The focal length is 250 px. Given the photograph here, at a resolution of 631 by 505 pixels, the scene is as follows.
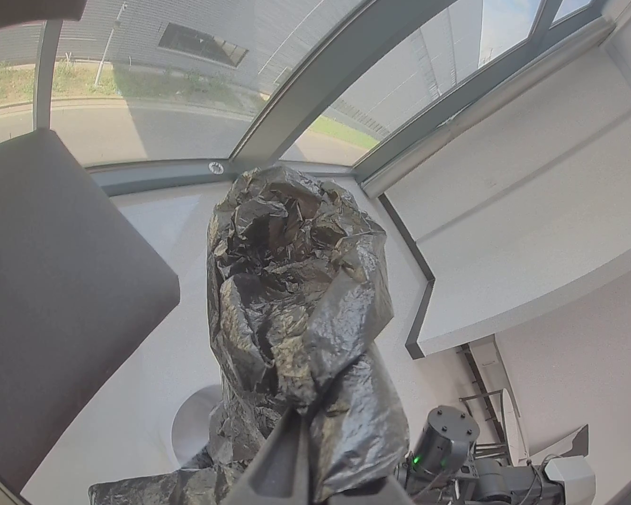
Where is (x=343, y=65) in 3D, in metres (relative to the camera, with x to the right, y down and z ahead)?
(0.095, -0.627, 0.710)

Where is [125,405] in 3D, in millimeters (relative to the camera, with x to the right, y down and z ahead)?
(-477, 375, 442)

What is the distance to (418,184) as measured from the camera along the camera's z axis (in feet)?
7.474

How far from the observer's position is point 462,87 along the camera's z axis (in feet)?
5.210

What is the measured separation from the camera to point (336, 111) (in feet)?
3.971

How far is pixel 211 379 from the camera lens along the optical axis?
641mm

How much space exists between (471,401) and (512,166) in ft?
7.529

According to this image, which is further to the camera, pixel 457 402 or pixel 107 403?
pixel 457 402

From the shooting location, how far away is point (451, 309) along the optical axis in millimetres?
1596

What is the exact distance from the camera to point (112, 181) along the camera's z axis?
2.099 ft

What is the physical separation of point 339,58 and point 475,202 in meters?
1.968

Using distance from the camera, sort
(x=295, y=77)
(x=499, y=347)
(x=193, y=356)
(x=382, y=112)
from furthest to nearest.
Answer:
1. (x=499, y=347)
2. (x=382, y=112)
3. (x=295, y=77)
4. (x=193, y=356)

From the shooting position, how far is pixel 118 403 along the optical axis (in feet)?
1.422

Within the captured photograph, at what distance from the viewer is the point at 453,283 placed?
2008mm

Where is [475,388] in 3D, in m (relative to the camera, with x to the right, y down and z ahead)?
(1.858, 1.522, 2.250)

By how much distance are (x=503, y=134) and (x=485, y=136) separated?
173 millimetres

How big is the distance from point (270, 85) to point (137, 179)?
579mm

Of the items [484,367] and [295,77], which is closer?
[295,77]

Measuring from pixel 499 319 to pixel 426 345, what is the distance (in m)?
0.487

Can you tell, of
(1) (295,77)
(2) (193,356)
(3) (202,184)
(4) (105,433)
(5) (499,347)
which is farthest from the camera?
(5) (499,347)

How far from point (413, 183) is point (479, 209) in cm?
68.5

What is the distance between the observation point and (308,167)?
1635 millimetres

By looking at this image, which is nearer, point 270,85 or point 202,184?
point 270,85
